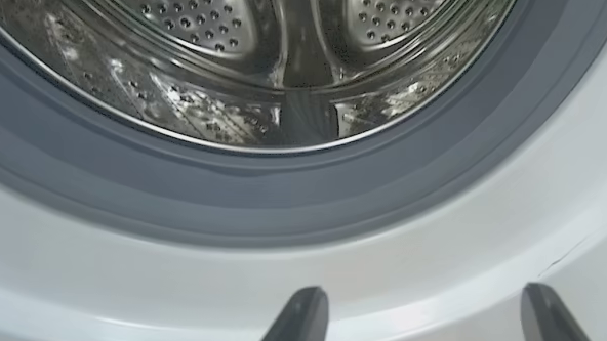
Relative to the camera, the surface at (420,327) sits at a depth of 28.8 cm.
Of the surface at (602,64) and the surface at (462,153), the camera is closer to the surface at (602,64).
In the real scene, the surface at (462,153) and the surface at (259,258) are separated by 12.4 cm, point to point.
